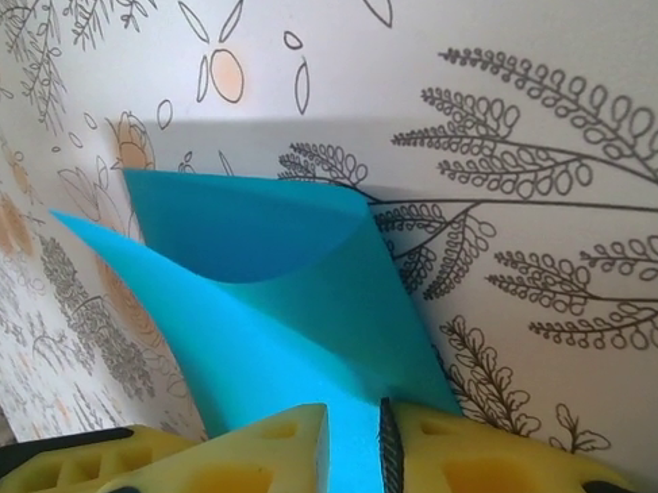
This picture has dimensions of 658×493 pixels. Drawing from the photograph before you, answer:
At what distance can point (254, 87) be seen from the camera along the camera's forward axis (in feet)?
0.283

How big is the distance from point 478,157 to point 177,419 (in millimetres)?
154

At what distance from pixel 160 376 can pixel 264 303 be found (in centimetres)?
9.0

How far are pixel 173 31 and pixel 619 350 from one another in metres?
0.089

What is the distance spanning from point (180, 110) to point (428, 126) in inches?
2.32

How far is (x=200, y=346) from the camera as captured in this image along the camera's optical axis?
0.139m

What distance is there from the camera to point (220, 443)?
0.248 feet

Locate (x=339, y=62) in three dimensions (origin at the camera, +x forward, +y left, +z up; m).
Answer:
(0.072, -0.002, 0.025)

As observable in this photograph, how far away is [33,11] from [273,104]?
0.094 meters

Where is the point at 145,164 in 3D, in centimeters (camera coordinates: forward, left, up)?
(12.5, 4.3, 1.9)

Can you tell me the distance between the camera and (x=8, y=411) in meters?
0.567

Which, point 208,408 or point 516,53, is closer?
point 516,53

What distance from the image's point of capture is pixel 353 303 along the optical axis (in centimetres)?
8.5

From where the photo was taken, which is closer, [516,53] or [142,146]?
[516,53]

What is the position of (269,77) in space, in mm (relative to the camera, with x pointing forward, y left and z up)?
(83, 9, 27)

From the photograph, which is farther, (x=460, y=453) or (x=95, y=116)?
(x=95, y=116)

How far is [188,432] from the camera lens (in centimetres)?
17.9

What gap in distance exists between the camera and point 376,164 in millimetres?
74

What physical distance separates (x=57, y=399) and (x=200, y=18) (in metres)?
0.314

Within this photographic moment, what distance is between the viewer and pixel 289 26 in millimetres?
75

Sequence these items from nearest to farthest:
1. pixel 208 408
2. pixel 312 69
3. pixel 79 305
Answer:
1. pixel 312 69
2. pixel 208 408
3. pixel 79 305

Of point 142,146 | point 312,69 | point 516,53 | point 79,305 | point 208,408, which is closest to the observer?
point 516,53

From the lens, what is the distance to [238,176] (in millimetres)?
100
